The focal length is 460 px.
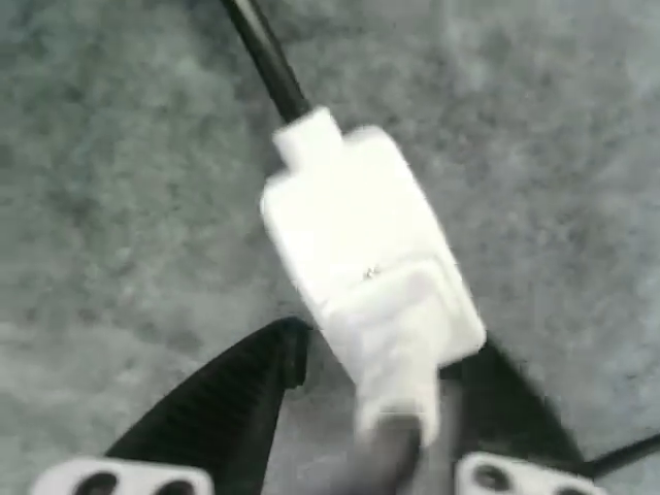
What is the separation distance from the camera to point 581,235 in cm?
10.3

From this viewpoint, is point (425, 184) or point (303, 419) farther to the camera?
point (303, 419)

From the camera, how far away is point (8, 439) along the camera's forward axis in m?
0.12

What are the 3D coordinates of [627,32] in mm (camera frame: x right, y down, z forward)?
(54, -40, 87)

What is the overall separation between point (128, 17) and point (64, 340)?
73 mm

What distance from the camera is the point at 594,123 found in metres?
0.09

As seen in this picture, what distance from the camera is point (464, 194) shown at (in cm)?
9.8

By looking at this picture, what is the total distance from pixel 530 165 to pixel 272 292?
0.06 meters

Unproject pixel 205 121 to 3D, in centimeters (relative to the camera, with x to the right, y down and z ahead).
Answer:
(-2.6, -2.4, 9.0)

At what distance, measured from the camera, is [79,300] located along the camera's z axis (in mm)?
104

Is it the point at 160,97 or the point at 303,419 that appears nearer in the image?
the point at 160,97

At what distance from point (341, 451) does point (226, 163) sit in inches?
3.25

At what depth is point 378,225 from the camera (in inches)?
3.51

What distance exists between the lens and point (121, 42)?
84 mm

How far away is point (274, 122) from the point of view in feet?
0.30

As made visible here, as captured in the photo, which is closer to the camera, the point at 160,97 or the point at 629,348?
the point at 160,97

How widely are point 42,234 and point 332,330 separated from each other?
2.51 inches

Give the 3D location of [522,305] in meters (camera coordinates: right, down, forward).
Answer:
(0.043, 0.014, 0.110)

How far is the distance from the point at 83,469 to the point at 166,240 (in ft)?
0.15

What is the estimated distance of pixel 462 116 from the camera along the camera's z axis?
92mm

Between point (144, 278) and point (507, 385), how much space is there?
0.264 feet
